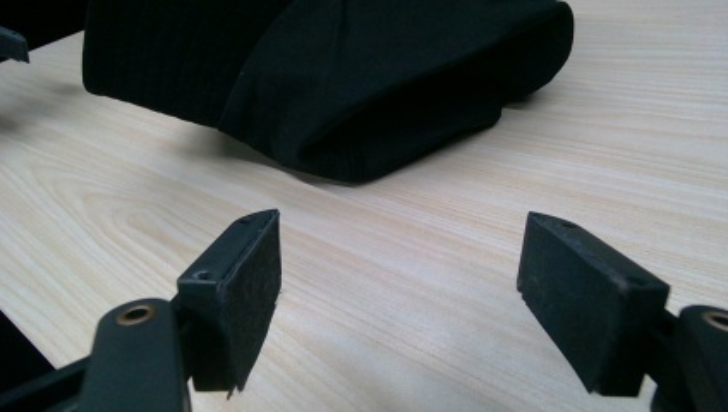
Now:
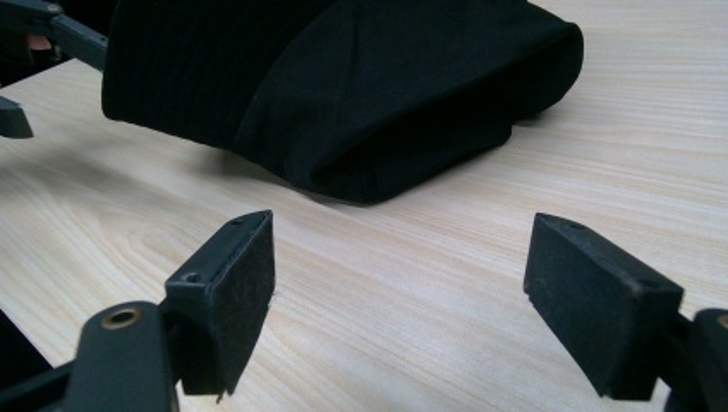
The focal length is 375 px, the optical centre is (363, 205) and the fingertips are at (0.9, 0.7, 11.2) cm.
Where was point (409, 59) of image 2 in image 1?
[397, 35]
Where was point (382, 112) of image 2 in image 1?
[369, 88]
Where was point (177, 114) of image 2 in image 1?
[161, 89]
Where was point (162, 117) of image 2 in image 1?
[145, 93]
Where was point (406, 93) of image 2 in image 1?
[393, 69]
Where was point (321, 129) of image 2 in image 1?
[308, 106]
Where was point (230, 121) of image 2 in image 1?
[217, 97]
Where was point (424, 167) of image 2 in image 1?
[413, 147]
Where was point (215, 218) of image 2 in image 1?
[203, 199]
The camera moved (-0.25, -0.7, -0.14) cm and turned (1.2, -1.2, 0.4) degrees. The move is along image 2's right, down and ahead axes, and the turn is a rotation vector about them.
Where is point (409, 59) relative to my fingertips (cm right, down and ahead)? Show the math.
Same point in image 1: (397, 35)
Lens distortion: small
Corrected for the turn = (397, 35) rotated by (-1.2, 1.2, -0.4) degrees = (403, 44)
Shift in y = 44 - 59 = -15 px
Pixels from centre = 44 - 205 = -161 px
Depth = (focal length * move down - pixels from centre * move ahead) / shift = (375 * (-0.7) - (-161) * (-0.14)) / (-15) = (-262.5 - 22.54) / (-15) = -285.04 / (-15) = 19.0 cm
Right of the camera = (x - centre x) * depth / focal length = (409 - 363) * 19.0 / 375 = 2.3 cm
Down from the camera = (y - centre y) * depth / focal length = (59 - 205) * 19.0 / 375 = -7.4 cm
Offset = (right, down, depth) - fingertips = (2.3, -7.4, 19.0) - (0.9, 0.7, 11.2) = (1.4, -8.1, 7.8) cm
Between the fingers? no
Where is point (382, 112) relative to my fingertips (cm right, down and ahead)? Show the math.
Same point in image 1: (369, 88)
Lens distortion: small
Corrected for the turn = (369, 88) rotated by (-1.2, 1.2, -0.4) degrees = (376, 96)
Shift in y = 96 - 112 = -16 px
Pixels from centre = 96 - 205 = -109 px
Depth = (focal length * move down - pixels from centre * move ahead) / shift = (375 * (-0.7) - (-109) * (-0.14)) / (-16) = (-262.5 - 15.26) / (-16) = -277.76 / (-16) = 17.4 cm
Right of the camera = (x - centre x) * depth / focal length = (382 - 363) * 17.4 / 375 = 0.9 cm
Down from the camera = (y - centre y) * depth / focal length = (112 - 205) * 17.4 / 375 = -4.3 cm
Offset = (right, down, depth) - fingertips = (0.9, -4.3, 17.4) - (0.9, 0.7, 11.2) = (0.0, -5.0, 6.2) cm
Between the fingers? no
